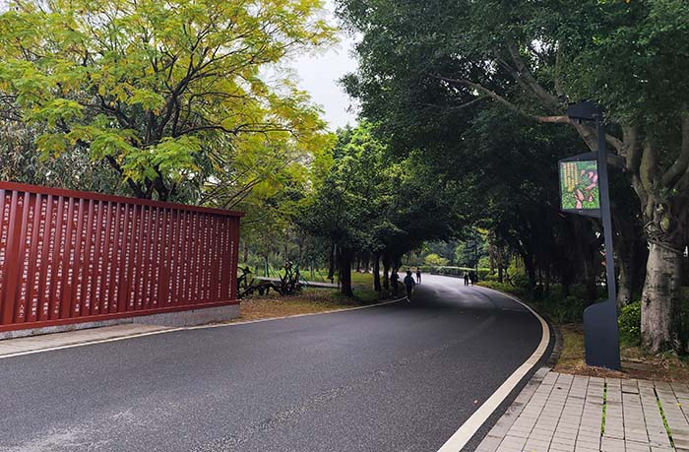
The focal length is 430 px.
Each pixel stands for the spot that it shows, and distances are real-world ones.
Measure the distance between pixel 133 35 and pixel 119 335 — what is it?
21.2 feet

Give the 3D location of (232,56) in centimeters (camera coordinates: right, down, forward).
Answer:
(-269, -408, 1048)

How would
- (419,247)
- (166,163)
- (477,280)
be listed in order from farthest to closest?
1. (477,280)
2. (419,247)
3. (166,163)

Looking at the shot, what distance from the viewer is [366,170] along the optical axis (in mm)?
19438

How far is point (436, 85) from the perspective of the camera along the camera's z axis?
11.8 metres

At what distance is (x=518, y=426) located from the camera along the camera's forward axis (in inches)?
162

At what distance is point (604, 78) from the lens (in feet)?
20.7

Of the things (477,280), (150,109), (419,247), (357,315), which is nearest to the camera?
(150,109)

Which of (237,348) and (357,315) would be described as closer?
(237,348)

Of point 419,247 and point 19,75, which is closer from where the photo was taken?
point 19,75

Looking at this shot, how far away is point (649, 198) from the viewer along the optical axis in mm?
8102

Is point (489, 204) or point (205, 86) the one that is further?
point (489, 204)

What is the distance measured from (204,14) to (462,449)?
9.17 m

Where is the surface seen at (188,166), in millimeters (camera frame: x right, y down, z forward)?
(-3496, -1323, 9742)

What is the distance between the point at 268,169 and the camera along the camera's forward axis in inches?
493

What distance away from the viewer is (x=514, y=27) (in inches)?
315

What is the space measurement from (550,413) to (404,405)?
151 centimetres

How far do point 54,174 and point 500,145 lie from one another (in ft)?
42.1

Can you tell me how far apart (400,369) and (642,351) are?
15.8 feet

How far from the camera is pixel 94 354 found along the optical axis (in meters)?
6.48

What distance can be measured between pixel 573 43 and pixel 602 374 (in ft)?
16.0

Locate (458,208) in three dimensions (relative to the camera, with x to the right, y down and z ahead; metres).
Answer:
(5.27, -0.82, 20.16)

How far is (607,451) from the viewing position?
353 centimetres
